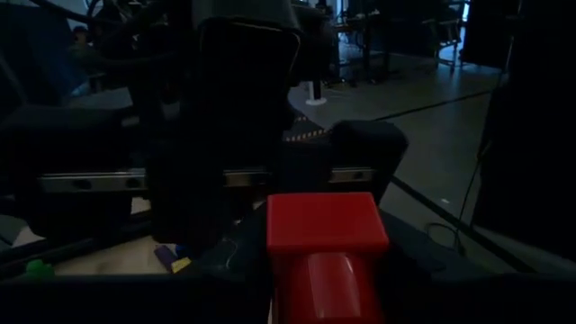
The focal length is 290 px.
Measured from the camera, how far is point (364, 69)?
4981 millimetres

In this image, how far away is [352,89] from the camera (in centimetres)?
453.6

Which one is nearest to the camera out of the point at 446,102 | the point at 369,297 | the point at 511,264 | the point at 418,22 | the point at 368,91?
the point at 369,297

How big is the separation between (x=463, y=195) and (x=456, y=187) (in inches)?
4.13

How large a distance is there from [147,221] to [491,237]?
70.59 inches

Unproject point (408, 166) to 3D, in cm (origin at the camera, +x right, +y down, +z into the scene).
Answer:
(97.7, 2.3, 243.5)

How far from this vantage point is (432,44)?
196.00 inches

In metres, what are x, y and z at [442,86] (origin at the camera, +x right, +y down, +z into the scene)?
(2.196, -1.121, 4.220)

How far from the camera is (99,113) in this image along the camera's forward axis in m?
0.127

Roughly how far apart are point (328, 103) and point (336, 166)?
401.9 cm

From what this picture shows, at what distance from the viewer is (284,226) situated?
77 millimetres

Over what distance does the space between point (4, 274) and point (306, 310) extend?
2.473 ft

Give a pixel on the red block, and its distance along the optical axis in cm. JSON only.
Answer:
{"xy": [325, 238], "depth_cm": 7.4}

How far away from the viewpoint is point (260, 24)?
4.90 inches

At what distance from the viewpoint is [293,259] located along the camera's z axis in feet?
0.242

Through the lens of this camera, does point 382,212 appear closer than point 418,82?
Yes

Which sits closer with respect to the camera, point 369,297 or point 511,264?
point 369,297

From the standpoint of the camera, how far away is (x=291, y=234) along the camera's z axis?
0.075m
